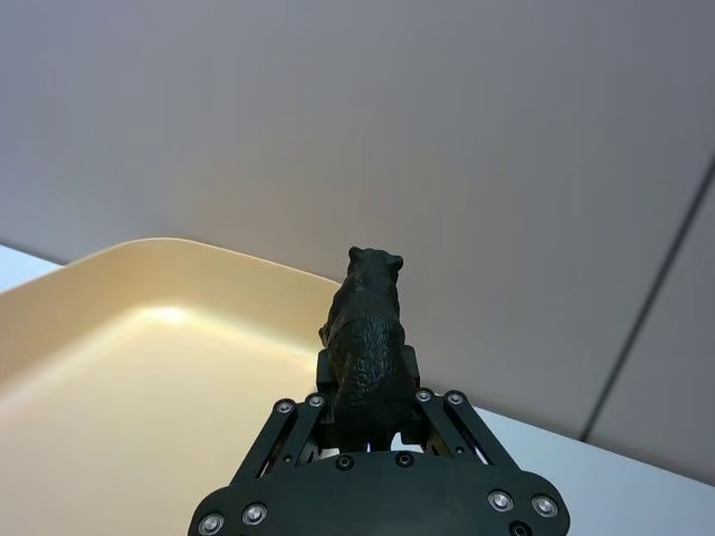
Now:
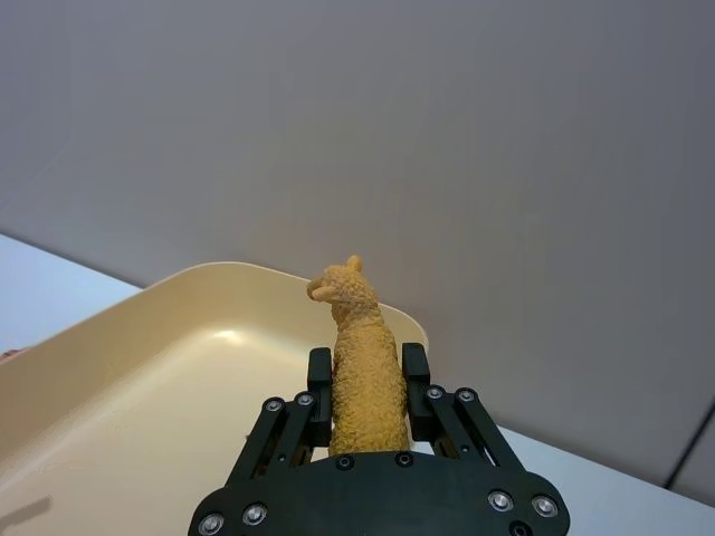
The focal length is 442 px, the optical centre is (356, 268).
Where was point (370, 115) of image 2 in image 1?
[306, 86]
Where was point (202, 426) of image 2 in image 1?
[138, 400]
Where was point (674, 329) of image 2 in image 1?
[587, 291]
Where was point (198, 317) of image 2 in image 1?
[136, 295]
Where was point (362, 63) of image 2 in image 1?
[297, 33]
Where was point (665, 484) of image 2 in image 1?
[584, 438]
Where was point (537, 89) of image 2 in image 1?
[461, 62]
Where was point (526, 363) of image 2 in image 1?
[459, 330]
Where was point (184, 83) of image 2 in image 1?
[118, 51]
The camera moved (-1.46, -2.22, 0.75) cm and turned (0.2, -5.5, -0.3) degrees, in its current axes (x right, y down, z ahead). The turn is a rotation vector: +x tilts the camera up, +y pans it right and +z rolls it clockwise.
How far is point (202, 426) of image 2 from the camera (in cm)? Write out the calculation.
In image 1: (138, 400)
Lens distortion: small
Corrected for the turn = (138, 400) rotated by (-0.2, 5.5, 0.3) degrees = (188, 395)
Disparity in y = 395 − 426 = -31 px
Pixels from centre = 395 − 268 = 127 px
Depth = (focal length × move down − pixels from centre × move ahead) / disparity = (442 × (-2.22) − 127 × 0.75) / (-31) = (-981.24 − 95.25) / (-31) = -1076.49 / (-31) = 34.7 cm
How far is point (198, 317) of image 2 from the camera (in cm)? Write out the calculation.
In image 1: (136, 295)
Lens distortion: small
Corrected for the turn = (136, 295) rotated by (-0.2, 5.5, 0.3) degrees = (187, 294)
Disparity in y = 294 − 317 = -23 px
Pixels from centre = 294 − 268 = 26 px
Depth = (focal length × move down − pixels from centre × move ahead) / disparity = (442 × (-2.22) − 26 × 0.75) / (-23) = (-981.24 − 19.5) / (-23) = -1000.74 / (-23) = 43.5 cm
